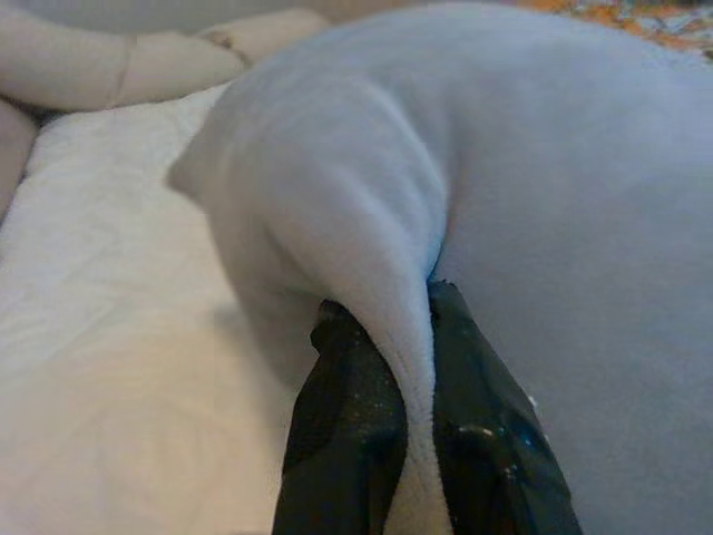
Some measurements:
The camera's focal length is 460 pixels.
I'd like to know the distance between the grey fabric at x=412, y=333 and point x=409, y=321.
It comes to 0.2 centimeters.

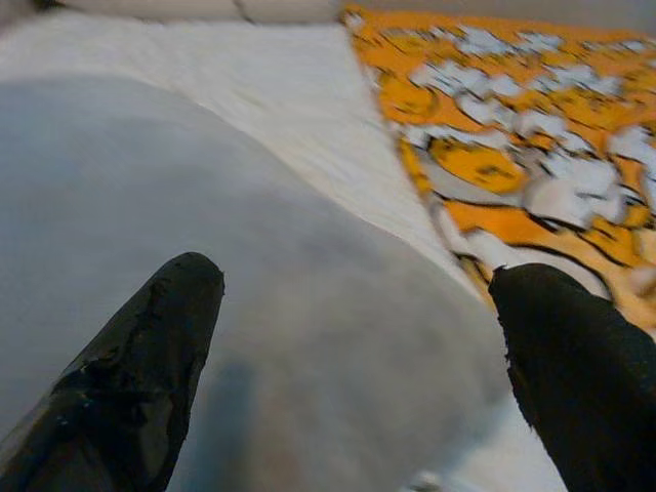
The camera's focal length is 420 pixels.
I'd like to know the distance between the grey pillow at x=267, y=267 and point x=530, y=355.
It comes to 10.1 centimeters.

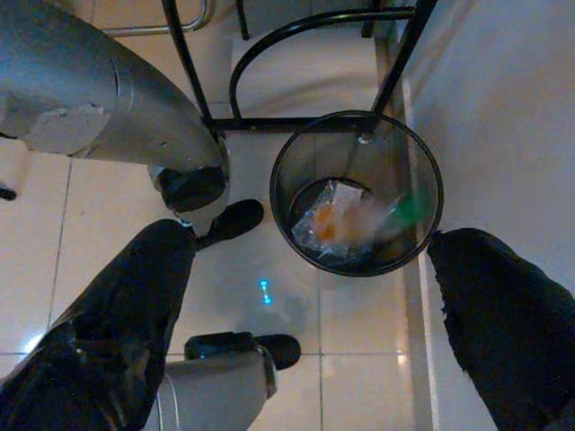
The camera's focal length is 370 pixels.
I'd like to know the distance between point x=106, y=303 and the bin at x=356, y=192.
It comes to 65.6 centimeters.

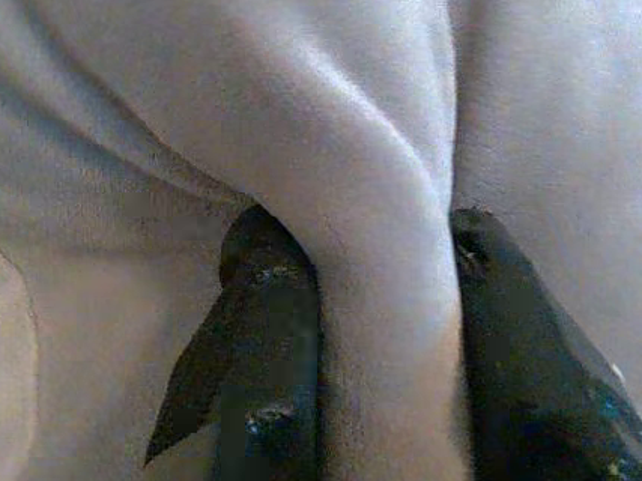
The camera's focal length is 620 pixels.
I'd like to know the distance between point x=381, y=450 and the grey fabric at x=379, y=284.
It comes to 1.8 centimeters.

